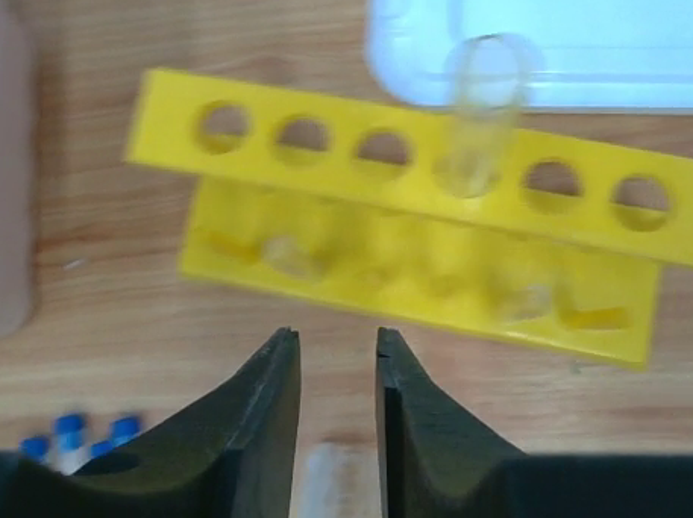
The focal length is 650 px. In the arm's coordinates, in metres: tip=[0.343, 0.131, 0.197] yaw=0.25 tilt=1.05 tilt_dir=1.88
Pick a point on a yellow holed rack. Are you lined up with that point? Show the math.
Yellow holed rack: at (331, 226)
Going straight down, the gripper lands at: (391, 365)
Offset right in the picture ~ -0.027 m
Offset up in the picture ~ 0.067 m
Picture right, in the arm's axes = (cos(yaw), sin(yaw)) = (cos(0.25), sin(0.25)) = (0.969, 0.247)
Picture up, in the arm's axes = (-sin(yaw), cos(yaw)) = (-0.247, 0.969)
Move = offset right * picture right + offset up * picture up = -0.027 * (0.969, 0.247) + 0.067 * (-0.247, 0.969) = (-0.043, 0.058) m
Target = tip + move = (0.343, 0.131) + (-0.043, 0.058) = (0.300, 0.189) m
Length of the move = sqrt((-0.043)**2 + 0.058**2) = 0.072 m
Lined up (within 0.02 m)? 0.072 >= 0.02, so no
